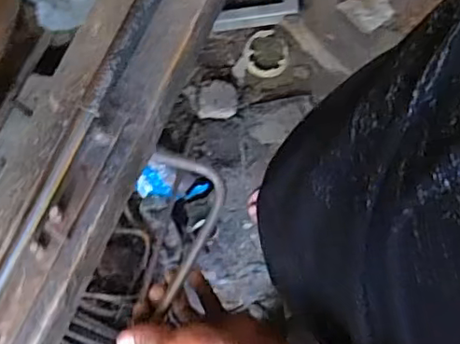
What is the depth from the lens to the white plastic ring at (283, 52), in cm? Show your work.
Edges: (267, 29), (267, 78)
Real size across the view ≈ 11.8 cm
Apparent size = 78 - 29 = 49 px
Focal length ≈ 590 px
Depth = focal length × real size / apparent size = 590 × 11.8 / 49 = 142.1 cm
